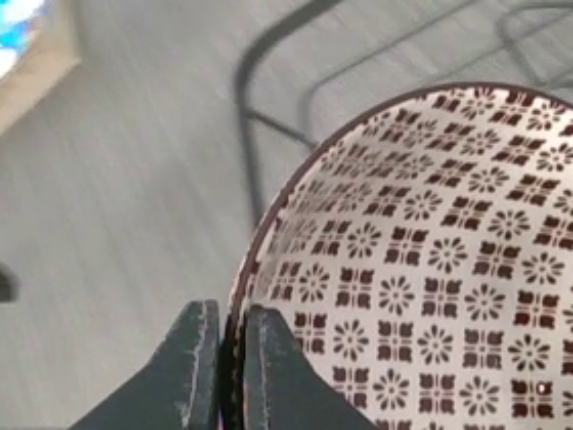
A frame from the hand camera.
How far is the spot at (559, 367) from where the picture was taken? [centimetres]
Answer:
19.8
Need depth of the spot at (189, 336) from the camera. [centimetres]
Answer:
12.0
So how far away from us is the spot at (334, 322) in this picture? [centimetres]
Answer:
19.9
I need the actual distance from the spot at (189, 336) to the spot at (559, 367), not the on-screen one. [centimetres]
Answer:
11.4
